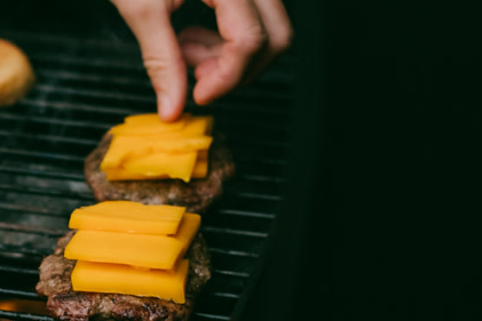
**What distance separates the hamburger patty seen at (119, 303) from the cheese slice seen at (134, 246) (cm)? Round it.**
3

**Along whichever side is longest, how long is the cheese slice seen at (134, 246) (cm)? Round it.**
7

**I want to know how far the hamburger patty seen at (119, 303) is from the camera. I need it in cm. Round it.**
95

